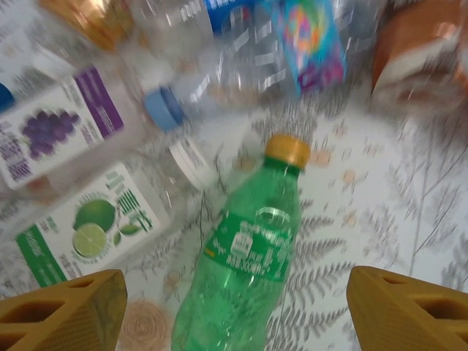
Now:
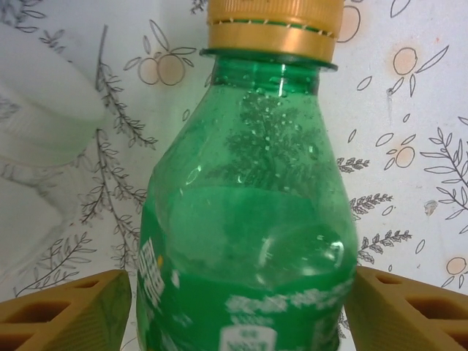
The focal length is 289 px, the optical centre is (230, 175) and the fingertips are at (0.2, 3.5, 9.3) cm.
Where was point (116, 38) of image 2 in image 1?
[226, 148]
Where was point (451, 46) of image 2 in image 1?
[369, 172]
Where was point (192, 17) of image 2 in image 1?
[260, 145]
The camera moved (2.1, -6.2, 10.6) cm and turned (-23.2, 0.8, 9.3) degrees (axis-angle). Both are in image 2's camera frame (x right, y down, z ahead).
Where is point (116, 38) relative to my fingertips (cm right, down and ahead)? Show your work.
Same point in image 1: (226, 148)
Lens distortion: small
Corrected for the turn = (226, 148) rotated by (23.2, -0.8, -9.3) degrees = (206, 20)
Disparity in x = 206 - 116 = 90 px
Pixels from centre = 206 - 230 = -24 px
Depth = (focal length · move right - pixels from centre · move ahead) / disparity = (289 · 2.1 - (-24) · 10.6) / 90 = (606.9 - (-254.4)) / 90 = 861.3 / 90 = 9.6 cm
Right of the camera = (x - centre x) · depth / focal length = (116 - 230) · 9.6 / 289 = -3.8 cm
Down from the camera = (y - centre y) · depth / focal length = (38 - 175) · 9.6 / 289 = -4.6 cm
From the fingertips = (right, down, depth) - fingertips = (-3.8, -4.6, 9.6) - (0.2, 3.5, 9.3) = (-4.0, -8.1, 0.3) cm
Would the fingertips close on that exact spot? no
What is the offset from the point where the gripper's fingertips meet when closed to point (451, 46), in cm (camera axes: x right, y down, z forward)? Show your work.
Same point in image 1: (369, 172)
Lens distortion: small
Corrected for the turn = (369, 172) rotated by (23.2, -0.8, -9.3) degrees = (366, 23)
Disparity in x = 366 - 451 = -85 px
Pixels from centre = 366 - 230 = 136 px
Depth = (focal length · move right - pixels from centre · move ahead) / disparity = (289 · 2.1 - 136 · 10.6) / (-85) = (606.9 - 1441.6) / (-85) = -834.7 / (-85) = 9.8 cm
Right of the camera = (x - centre x) · depth / focal length = (451 - 230) · 9.8 / 289 = 7.5 cm
Down from the camera = (y - centre y) · depth / focal length = (46 - 175) · 9.8 / 289 = -4.4 cm
From the fingertips = (right, down, depth) - fingertips = (7.5, -4.4, 9.8) - (0.2, 3.5, 9.3) = (7.3, -7.9, 0.5) cm
Would the fingertips close on that exact spot? no
